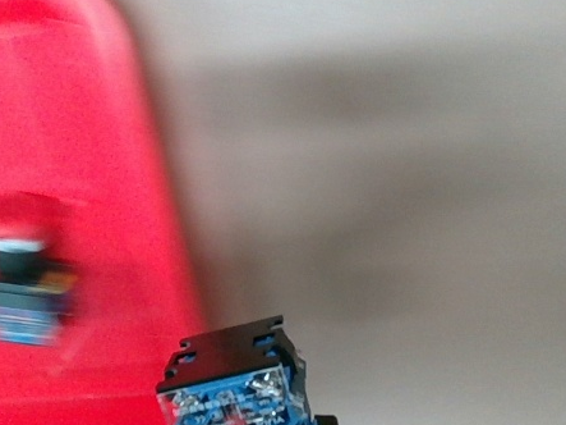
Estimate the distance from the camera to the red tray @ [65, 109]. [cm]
About 25.2 centimeters

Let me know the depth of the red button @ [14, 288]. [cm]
About 27.2 centimeters

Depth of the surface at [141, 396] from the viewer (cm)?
About 32.5 centimeters

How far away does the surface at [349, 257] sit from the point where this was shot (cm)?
About 27.4 centimeters

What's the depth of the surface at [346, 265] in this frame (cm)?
About 27.7 centimeters

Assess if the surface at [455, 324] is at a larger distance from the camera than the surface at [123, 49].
Yes

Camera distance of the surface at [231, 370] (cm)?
About 12.8 centimeters

